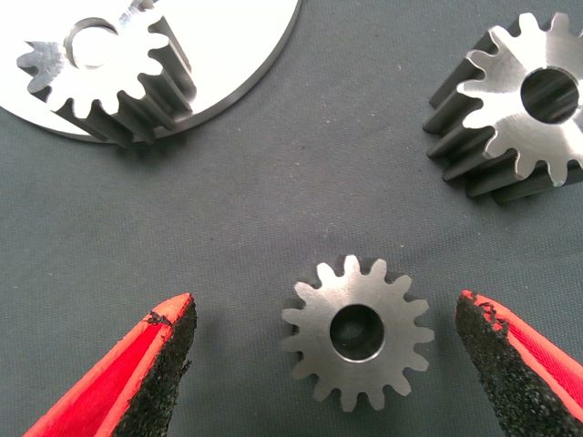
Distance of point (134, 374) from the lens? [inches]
2.7 in
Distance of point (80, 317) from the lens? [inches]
4.7 in
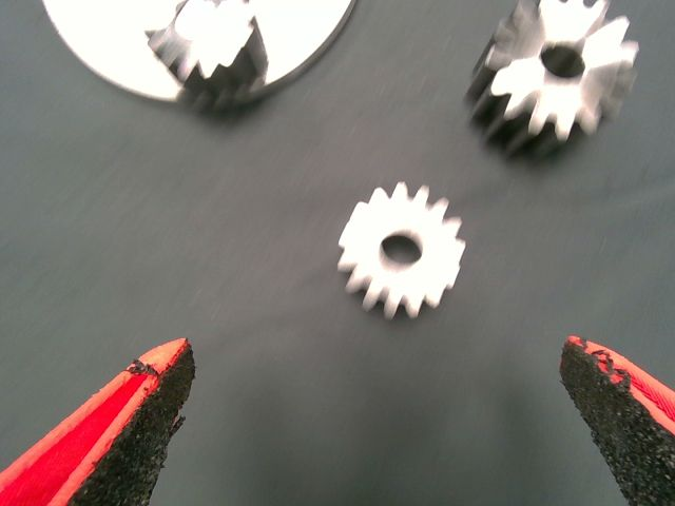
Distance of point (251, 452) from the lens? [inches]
6.2 in
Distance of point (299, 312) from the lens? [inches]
6.3 in
